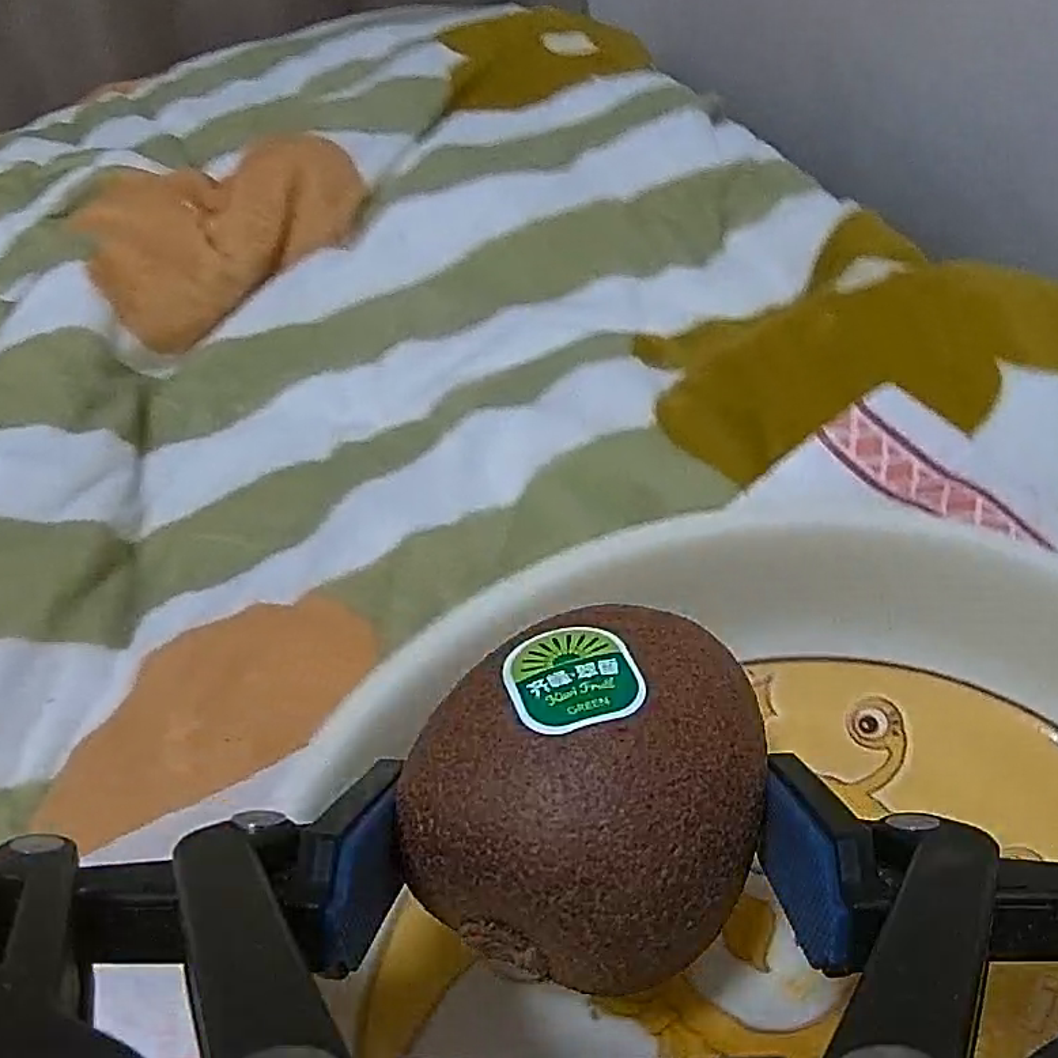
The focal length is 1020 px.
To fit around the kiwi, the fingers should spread 1.9 inches.
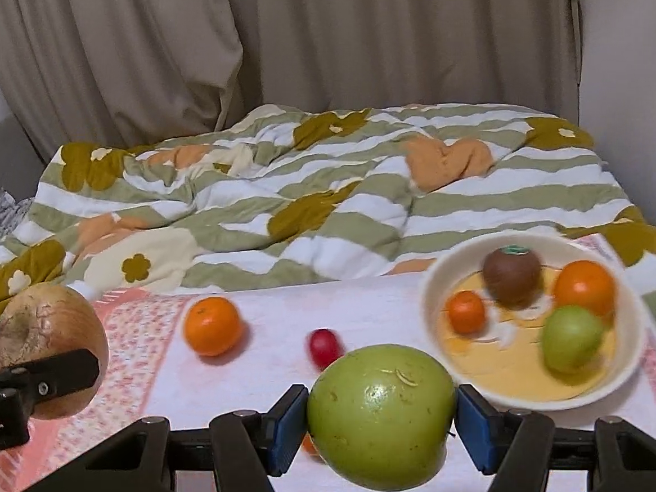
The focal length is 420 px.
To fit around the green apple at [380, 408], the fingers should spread 1.7 inches.
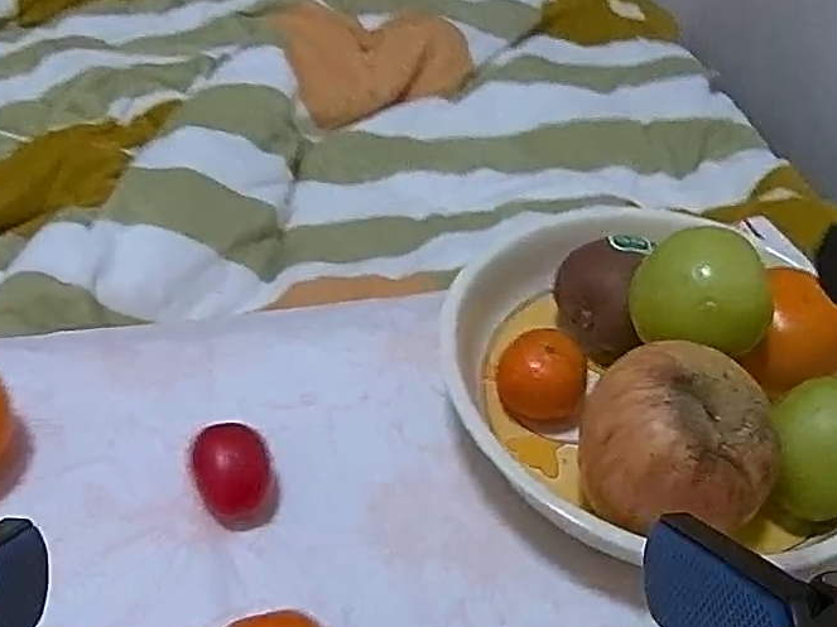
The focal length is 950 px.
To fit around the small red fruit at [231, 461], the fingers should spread 1.1 inches.
